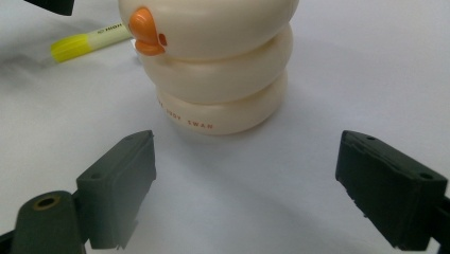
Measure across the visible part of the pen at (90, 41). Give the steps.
Physical size ~ 1.9 cm
Endpoints: (87, 33), (93, 49)
Apparent size = sqrt((93 - 87)**2 + (49 - 33)**2) = 17 px
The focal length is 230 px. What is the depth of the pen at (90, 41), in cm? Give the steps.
Depth = focal length * physical size / apparent size = 230 * 1.9 / 17 = 25.7 cm
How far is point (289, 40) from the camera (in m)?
0.14
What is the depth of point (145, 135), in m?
0.09
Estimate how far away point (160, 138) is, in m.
0.17
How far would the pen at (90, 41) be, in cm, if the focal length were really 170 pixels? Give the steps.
Depth = focal length * physical size / apparent size = 170 * 1.9 / 17 = 19.0 cm
